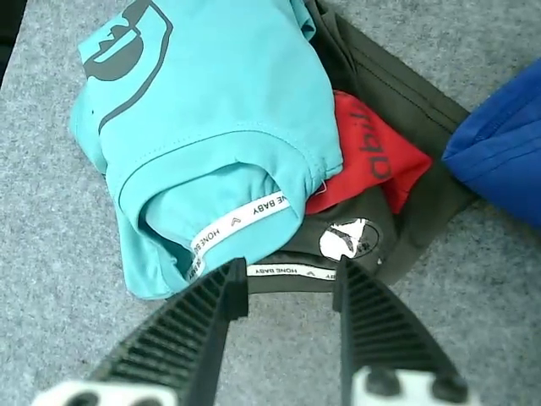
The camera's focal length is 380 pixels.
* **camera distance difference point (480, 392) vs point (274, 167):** 5.2 centimeters
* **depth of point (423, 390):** 7.3 centimeters
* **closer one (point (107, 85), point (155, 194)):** Point (155, 194)
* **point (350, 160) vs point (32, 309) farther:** Point (32, 309)
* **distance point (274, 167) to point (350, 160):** 4.2 centimeters
